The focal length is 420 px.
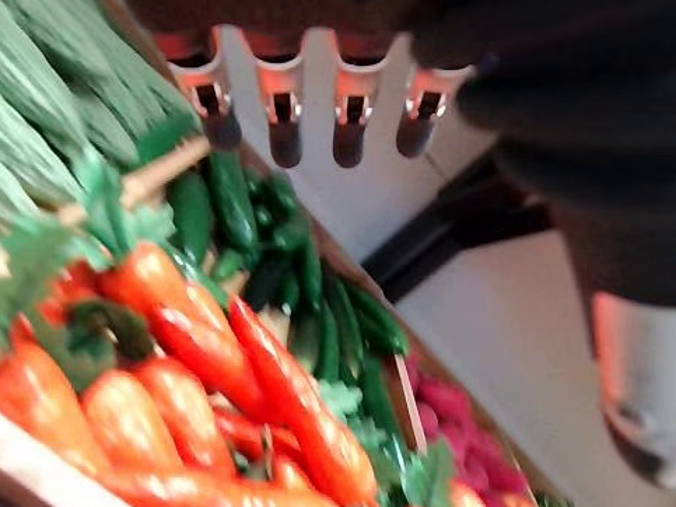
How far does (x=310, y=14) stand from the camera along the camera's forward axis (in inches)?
2.45

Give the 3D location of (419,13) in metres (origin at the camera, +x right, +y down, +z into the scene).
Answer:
(0.011, -0.032, 0.057)

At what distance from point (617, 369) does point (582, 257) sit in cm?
2.3

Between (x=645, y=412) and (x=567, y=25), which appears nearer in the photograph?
(x=567, y=25)

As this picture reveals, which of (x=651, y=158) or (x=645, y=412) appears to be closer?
(x=651, y=158)

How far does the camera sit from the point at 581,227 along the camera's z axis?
0.063 meters

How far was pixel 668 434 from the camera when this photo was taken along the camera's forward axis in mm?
78

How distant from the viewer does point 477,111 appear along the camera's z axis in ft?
0.207

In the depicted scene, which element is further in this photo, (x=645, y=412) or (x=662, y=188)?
(x=645, y=412)

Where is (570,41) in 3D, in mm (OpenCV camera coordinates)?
(27, -24, 49)

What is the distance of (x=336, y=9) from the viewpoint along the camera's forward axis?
60 mm

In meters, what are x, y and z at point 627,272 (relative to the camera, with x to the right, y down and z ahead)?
(0.042, 0.003, 0.063)

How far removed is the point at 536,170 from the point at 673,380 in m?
0.041

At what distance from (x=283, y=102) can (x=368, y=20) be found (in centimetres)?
10.8

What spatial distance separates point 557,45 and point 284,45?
10.0 centimetres

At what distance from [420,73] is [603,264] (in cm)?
9.6

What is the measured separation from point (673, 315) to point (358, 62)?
123mm

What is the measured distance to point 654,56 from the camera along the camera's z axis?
46 millimetres

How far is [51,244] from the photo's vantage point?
6.92 inches

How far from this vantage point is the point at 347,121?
0.587 ft

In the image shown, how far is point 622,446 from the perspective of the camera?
8.6cm
